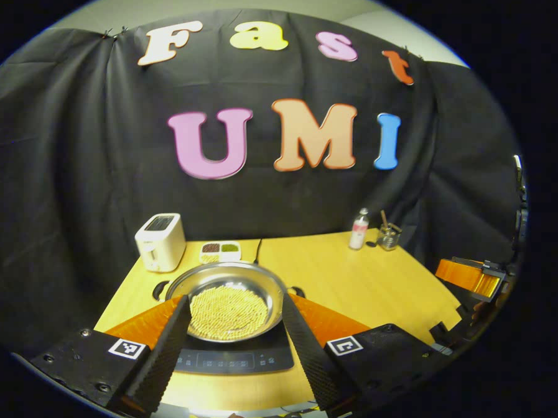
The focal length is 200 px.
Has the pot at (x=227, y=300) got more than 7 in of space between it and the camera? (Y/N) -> Y
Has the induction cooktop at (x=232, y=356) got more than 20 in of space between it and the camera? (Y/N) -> N
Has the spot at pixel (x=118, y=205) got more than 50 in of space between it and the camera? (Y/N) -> N
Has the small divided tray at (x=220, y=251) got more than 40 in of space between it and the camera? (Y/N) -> N
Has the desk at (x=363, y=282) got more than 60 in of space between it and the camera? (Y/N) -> N
